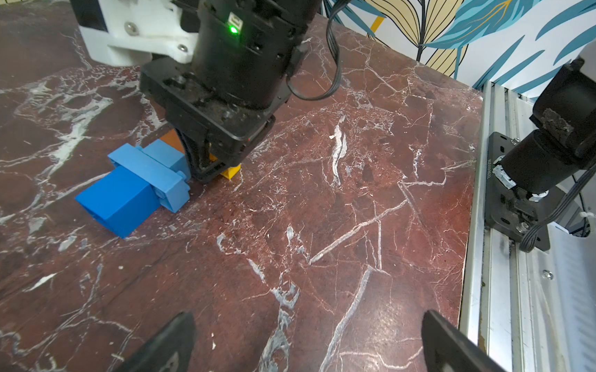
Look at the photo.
Q1. Camera-to-pixel 236,172 range?
A1. Around 25.8 cm

Q2. Which is further off, pixel 571,38 or pixel 105,11?
A2. Pixel 571,38

Q3. What's the depth to pixel 144,213?
A3. Around 20.7 cm

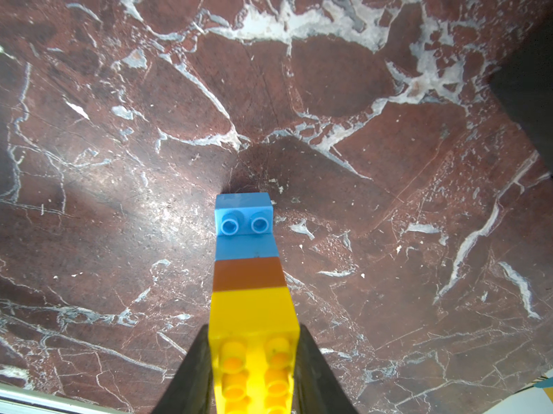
Q4. Camera-to-pixel 320,309 range?
A4. Around 25.1 cm

Q5. Which is further off, pixel 442,90 or pixel 214,321?
A5. Pixel 442,90

Q6. What's the depth to pixel 304,115?
A6. Around 16.6 cm

